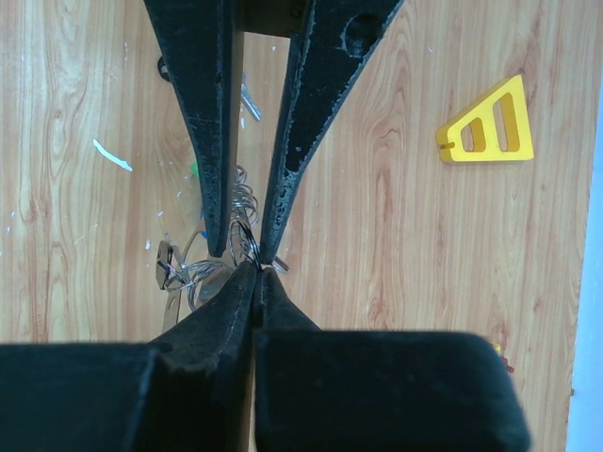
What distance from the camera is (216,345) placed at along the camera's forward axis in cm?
7.7

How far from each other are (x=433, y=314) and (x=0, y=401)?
18.24 inches

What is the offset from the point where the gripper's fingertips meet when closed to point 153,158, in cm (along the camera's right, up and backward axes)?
(-9.8, 6.9, -15.5)

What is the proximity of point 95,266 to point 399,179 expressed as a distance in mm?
292

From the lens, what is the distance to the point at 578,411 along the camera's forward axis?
0.599 metres

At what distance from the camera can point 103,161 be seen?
0.287 metres

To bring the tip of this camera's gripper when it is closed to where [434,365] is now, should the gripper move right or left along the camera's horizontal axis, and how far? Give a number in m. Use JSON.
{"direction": "right", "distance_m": 0.027}

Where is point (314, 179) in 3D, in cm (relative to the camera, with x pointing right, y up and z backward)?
(1.1, 4.2, -37.0)

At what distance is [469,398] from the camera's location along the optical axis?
0.032 metres

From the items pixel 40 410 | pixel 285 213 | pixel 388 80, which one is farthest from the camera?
pixel 388 80

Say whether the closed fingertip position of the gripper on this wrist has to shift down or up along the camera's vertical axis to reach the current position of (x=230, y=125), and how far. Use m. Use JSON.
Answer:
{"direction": "up", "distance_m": 0.042}

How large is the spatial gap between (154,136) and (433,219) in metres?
0.296

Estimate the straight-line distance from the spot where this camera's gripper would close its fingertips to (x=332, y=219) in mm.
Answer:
239

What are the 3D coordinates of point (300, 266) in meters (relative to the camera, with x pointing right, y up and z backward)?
(-0.002, -0.036, -0.371)

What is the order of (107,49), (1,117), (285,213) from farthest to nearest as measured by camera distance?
(107,49), (1,117), (285,213)

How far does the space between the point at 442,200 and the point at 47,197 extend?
1.222ft

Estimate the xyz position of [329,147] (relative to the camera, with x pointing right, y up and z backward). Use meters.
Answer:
(0.025, 0.072, -0.374)

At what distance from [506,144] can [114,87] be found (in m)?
0.419

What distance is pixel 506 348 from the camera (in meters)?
0.515

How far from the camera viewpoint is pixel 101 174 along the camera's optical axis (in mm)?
287

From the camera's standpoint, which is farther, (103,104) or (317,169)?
(317,169)

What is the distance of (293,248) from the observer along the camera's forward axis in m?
0.366

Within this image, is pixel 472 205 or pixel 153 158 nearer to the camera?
pixel 153 158

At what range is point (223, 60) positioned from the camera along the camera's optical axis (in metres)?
0.088

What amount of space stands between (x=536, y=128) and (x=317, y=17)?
513 mm

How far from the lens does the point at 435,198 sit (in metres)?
0.440

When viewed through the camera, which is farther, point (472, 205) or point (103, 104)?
point (472, 205)
